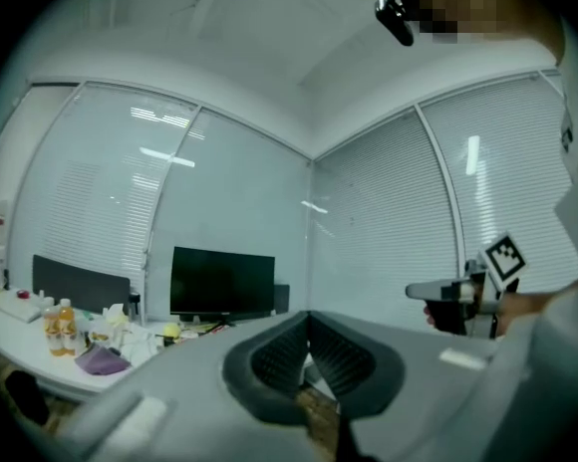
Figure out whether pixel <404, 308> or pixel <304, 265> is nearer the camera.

Pixel <404, 308>.

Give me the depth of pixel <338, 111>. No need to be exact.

52 inches.

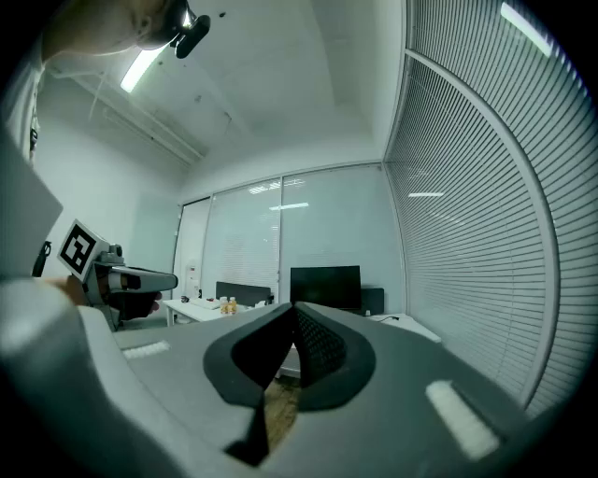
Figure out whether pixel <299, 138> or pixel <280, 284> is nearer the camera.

Pixel <280, 284>.

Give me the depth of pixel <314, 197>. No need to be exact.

58 inches.

